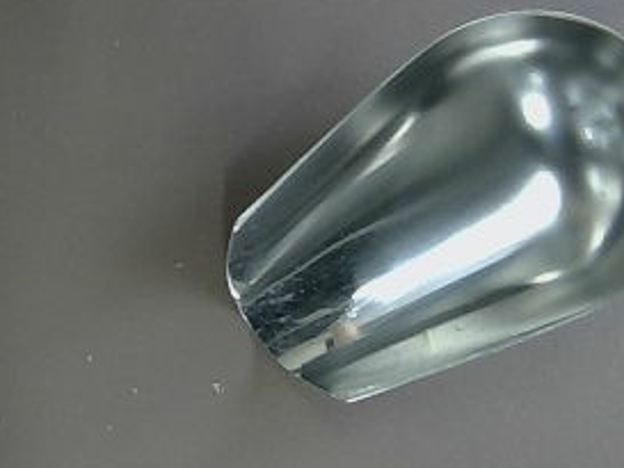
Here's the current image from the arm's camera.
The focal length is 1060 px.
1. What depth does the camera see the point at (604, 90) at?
Close to 0.339 m.
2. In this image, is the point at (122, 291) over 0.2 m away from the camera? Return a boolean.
true
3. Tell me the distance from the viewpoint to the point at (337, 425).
0.366 m from the camera.
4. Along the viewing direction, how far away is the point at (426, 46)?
Looks like 0.365 m.
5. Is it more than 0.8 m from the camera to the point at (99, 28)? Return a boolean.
false
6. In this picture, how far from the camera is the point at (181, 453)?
Somewhere near 0.357 m.
